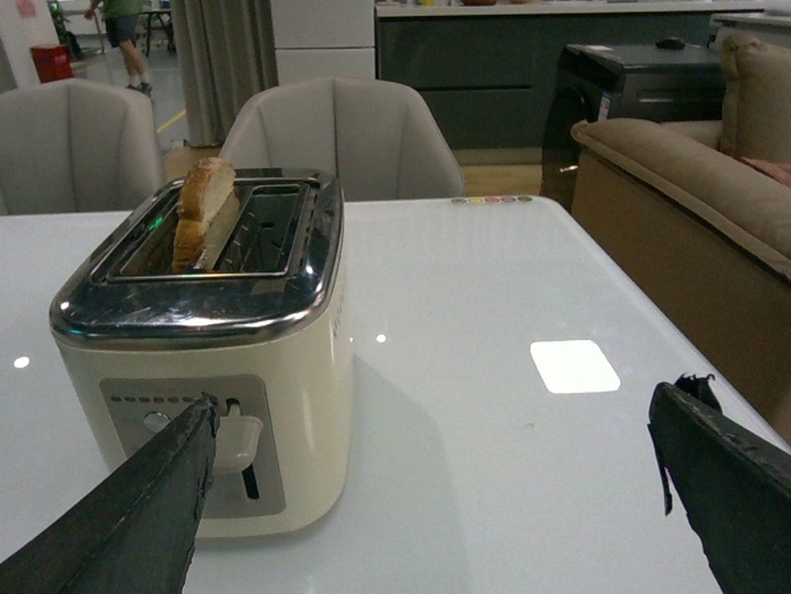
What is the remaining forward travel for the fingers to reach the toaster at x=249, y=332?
13.2 centimeters.

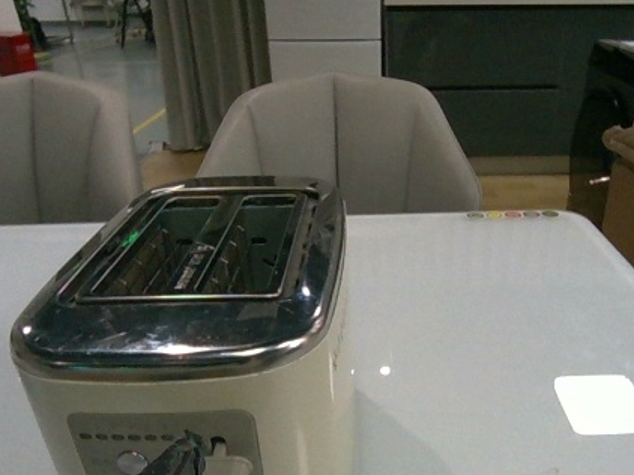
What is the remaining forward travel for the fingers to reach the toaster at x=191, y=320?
15.5 centimeters.

